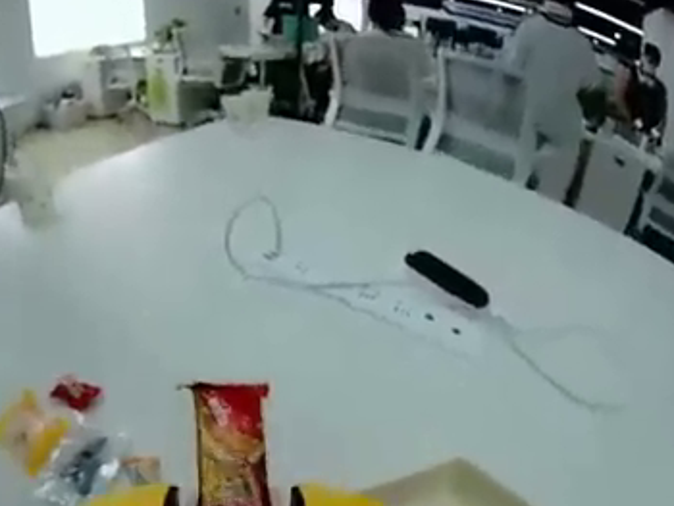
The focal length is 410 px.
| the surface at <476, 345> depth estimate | 40cm |
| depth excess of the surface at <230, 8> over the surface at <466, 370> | 505cm |
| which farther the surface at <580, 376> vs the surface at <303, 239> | The surface at <303, 239> |
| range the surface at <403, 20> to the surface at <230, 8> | 470cm |
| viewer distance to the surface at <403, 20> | 196cm |
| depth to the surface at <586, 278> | 57cm |
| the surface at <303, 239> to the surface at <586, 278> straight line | 45cm |
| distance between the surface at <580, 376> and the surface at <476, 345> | 14cm |
